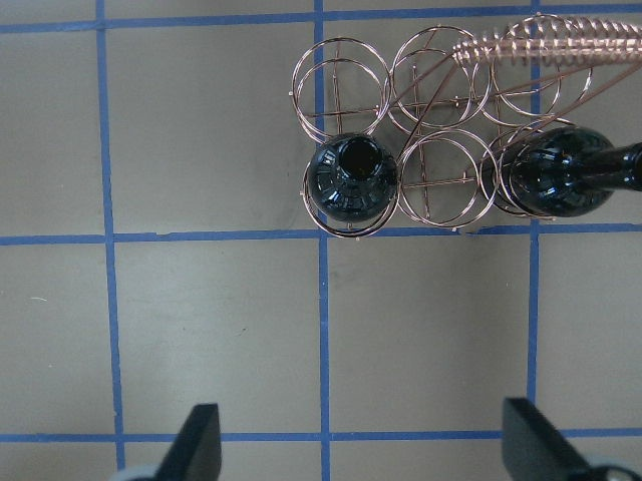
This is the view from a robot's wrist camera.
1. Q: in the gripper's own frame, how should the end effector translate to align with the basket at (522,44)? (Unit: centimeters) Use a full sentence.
For the TCP to aim directly at the basket at (522,44), the required in-plane correction is 7.1 cm right and 13.8 cm up.
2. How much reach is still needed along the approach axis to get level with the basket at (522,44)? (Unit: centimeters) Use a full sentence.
The gripper's remaining advance to be level with the basket at (522,44) is 4.7 cm.
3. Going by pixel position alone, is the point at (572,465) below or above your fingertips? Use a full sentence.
In the photo, the point at (572,465) is below the fingertips.
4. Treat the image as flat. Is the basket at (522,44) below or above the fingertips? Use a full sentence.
The basket at (522,44) appears above the fingertips in the image.
